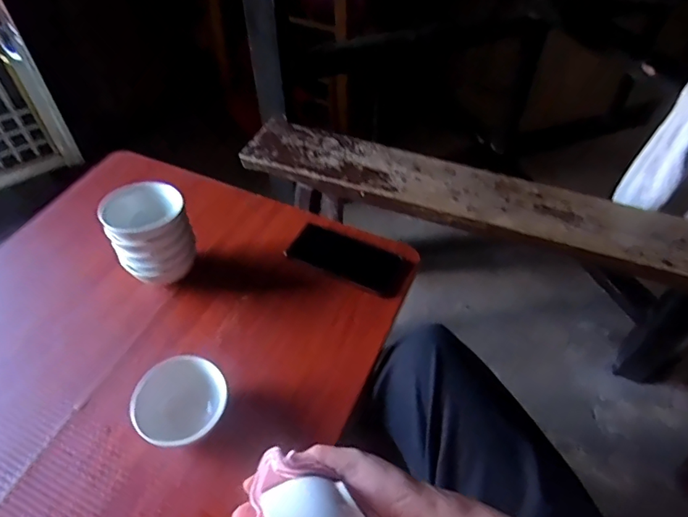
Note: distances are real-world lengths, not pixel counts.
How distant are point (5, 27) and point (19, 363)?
0.96 m

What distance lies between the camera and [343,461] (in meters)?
0.38

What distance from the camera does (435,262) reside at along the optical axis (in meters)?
1.30

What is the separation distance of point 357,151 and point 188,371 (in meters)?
0.53

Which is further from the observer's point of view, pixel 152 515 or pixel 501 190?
pixel 501 190

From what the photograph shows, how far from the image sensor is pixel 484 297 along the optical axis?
1.27 m

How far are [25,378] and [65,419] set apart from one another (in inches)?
3.41

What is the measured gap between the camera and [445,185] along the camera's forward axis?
856 mm

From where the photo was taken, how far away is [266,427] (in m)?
0.55

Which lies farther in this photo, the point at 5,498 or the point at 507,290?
the point at 507,290

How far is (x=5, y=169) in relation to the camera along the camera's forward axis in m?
1.33

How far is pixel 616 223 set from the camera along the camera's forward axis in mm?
793

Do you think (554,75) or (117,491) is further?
(554,75)

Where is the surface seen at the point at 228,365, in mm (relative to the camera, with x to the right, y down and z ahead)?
(-140, 130, 595)

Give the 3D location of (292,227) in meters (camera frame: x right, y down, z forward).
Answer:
(-0.078, -0.047, 0.736)

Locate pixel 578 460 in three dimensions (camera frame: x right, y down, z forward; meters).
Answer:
(0.498, 0.427, 1.035)

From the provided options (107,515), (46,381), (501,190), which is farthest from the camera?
(501,190)

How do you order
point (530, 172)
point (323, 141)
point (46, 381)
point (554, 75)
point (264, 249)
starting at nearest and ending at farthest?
point (46, 381)
point (264, 249)
point (323, 141)
point (554, 75)
point (530, 172)

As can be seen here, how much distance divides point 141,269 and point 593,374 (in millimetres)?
1047

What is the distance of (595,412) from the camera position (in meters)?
1.12

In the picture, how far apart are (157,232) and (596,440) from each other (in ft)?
3.31

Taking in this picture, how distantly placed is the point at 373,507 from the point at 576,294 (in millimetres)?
1047

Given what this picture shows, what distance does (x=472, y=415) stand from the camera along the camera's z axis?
0.51 metres
